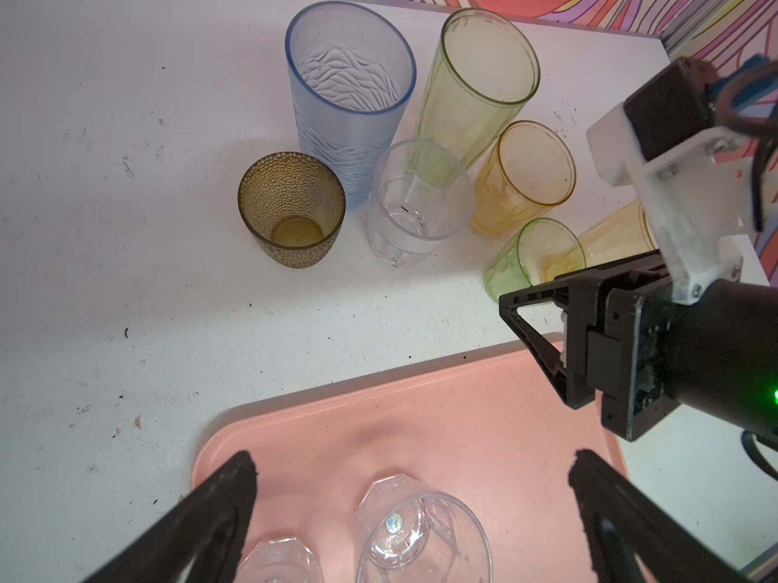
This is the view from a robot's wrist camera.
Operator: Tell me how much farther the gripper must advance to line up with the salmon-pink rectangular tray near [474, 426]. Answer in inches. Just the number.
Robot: 6.3
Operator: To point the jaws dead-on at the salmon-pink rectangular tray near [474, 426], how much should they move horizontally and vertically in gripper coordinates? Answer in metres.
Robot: 0.060 to the right and 0.162 down
